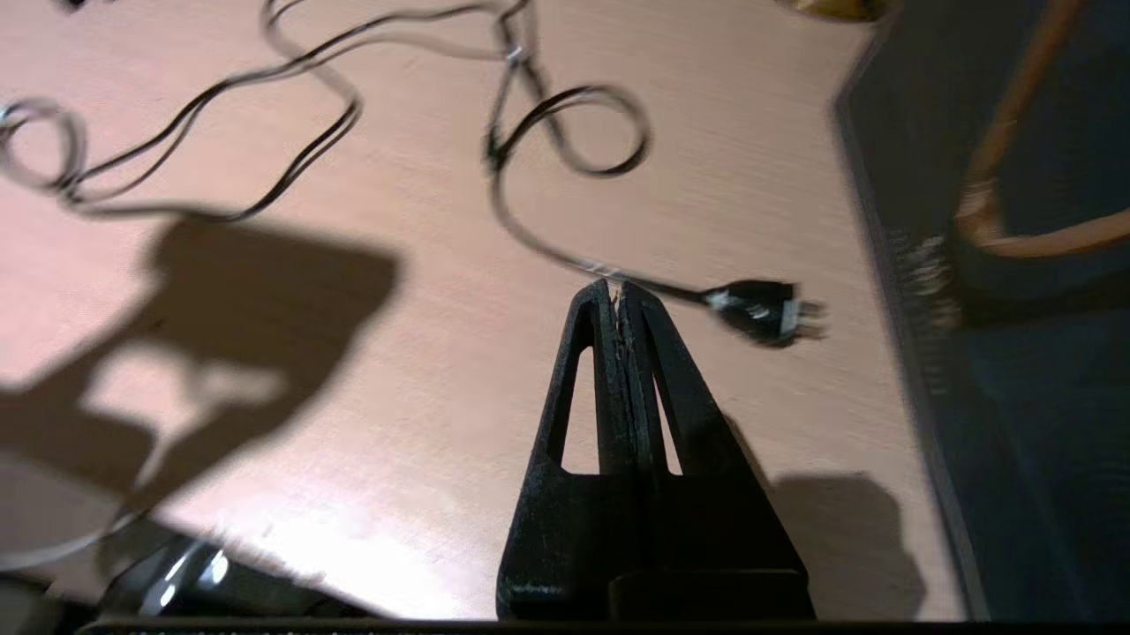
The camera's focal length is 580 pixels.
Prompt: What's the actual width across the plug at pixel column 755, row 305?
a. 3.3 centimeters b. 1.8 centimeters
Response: a

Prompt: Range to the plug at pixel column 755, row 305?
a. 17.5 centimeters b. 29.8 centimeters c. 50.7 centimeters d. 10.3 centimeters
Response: b

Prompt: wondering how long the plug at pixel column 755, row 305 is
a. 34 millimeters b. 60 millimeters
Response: b

